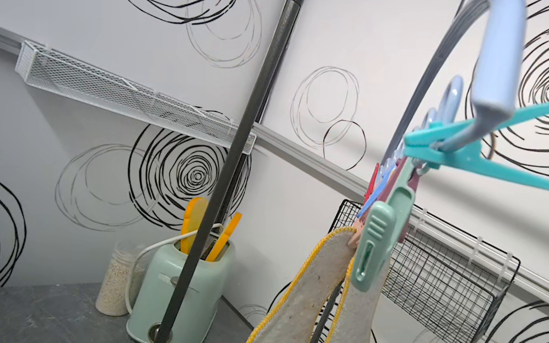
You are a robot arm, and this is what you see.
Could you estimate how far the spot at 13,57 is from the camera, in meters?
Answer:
Roughly 0.678 meters from the viewpoint.
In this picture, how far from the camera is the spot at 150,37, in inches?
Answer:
Depth: 31.1 inches.
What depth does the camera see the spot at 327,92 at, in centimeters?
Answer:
The depth is 85.7 centimeters.
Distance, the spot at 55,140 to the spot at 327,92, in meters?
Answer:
~0.563 meters
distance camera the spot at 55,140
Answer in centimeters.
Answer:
The camera is 75.5 centimeters from the spot at 55,140.
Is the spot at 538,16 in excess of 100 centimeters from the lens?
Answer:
No.
